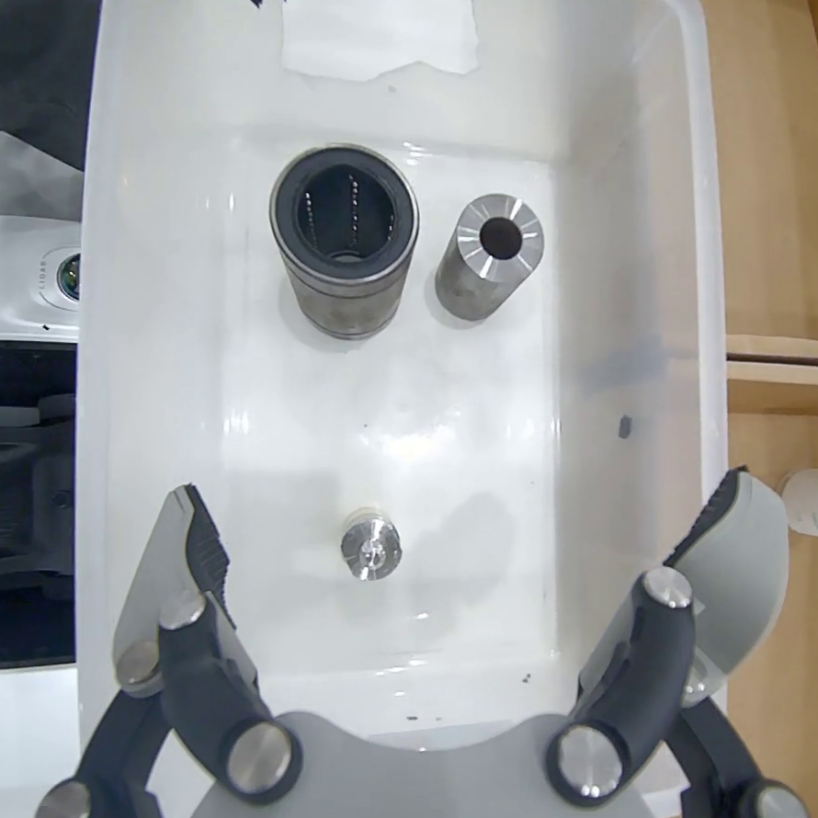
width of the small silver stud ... 2 centimeters
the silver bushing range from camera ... 19 centimeters
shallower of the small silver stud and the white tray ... the small silver stud
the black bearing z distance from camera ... 19 centimeters
